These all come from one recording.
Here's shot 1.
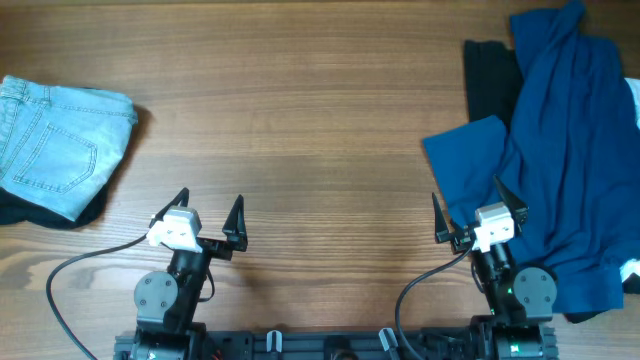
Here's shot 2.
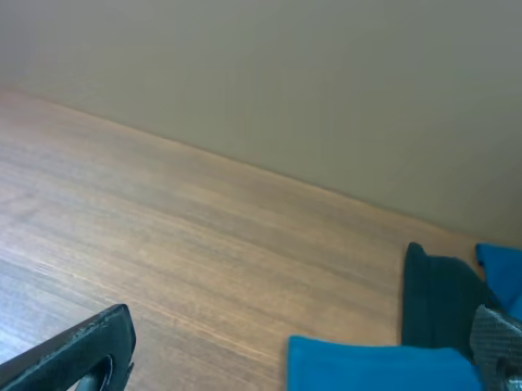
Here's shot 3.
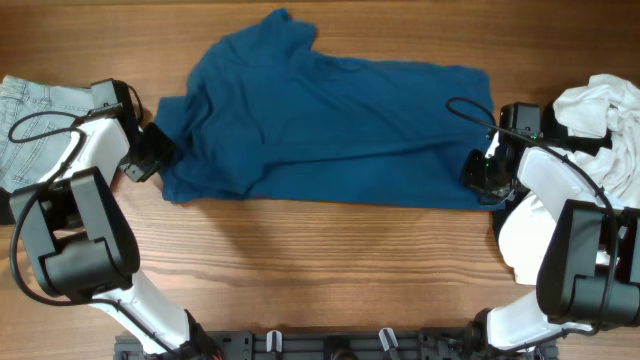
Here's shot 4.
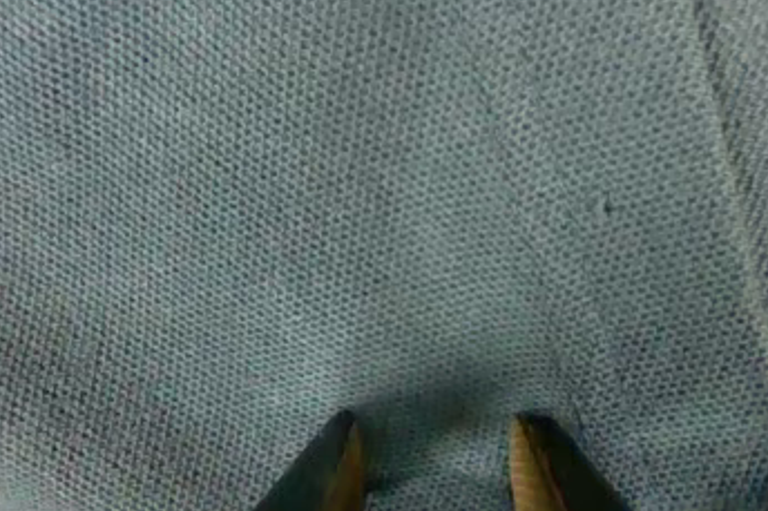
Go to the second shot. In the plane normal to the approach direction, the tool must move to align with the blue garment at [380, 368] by 5.8 cm to the right and 18.7 cm down.
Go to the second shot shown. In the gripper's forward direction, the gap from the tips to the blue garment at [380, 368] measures 13.8 cm.
